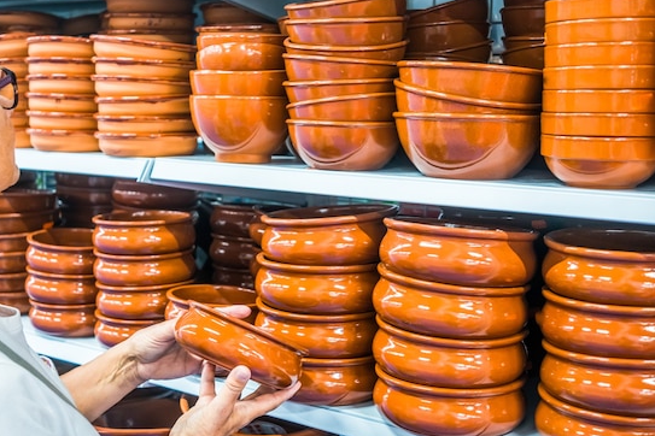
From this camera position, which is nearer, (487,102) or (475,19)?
(487,102)

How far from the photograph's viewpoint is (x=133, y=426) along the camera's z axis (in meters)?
1.76

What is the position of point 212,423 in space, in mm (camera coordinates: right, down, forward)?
(-167, 300, 1138)

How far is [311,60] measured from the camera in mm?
1210

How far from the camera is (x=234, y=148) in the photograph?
1360 mm

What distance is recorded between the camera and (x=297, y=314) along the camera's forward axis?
4.07 ft

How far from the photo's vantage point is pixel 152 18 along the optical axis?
5.40 feet

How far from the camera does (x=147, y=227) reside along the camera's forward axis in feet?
5.06

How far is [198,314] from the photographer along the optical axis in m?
1.14

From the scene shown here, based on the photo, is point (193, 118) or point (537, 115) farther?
point (193, 118)

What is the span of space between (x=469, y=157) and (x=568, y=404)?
36cm

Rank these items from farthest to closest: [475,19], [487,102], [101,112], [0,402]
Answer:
[101,112]
[475,19]
[487,102]
[0,402]

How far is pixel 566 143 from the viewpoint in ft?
3.36

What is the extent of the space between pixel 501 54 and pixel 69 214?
120 centimetres

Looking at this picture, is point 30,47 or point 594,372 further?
point 30,47

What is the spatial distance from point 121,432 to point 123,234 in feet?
1.27

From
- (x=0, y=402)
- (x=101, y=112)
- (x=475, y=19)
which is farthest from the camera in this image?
(x=101, y=112)

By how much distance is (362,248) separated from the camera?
123 centimetres

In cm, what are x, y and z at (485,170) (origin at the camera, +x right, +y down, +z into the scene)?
(22, -7, 111)

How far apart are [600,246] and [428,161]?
0.30m

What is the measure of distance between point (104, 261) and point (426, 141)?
77cm

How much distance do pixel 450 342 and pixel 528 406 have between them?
274 mm

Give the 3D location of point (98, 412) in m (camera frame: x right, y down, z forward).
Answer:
(-0.41, 0.35, 1.39)
